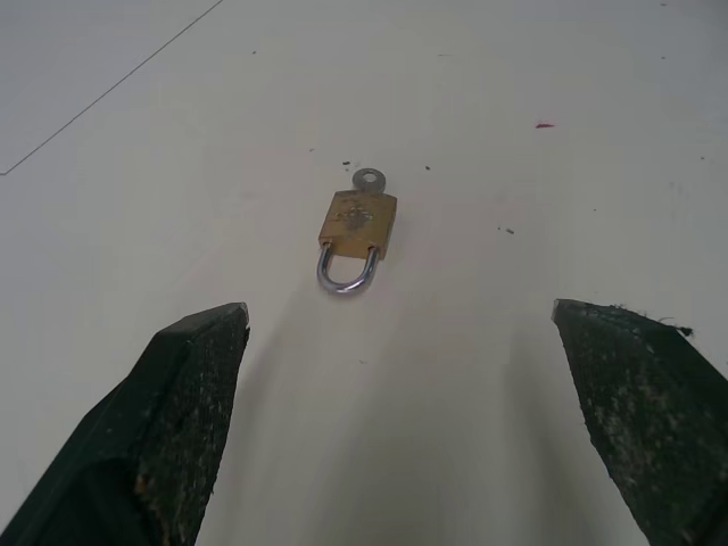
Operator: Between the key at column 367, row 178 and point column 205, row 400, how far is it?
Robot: 12.1 centimeters.
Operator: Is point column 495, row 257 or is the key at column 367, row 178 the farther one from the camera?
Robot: The key at column 367, row 178.
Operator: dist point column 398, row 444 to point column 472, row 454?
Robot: 1.9 centimeters.
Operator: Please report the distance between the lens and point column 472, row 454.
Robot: 11.6 centimeters.
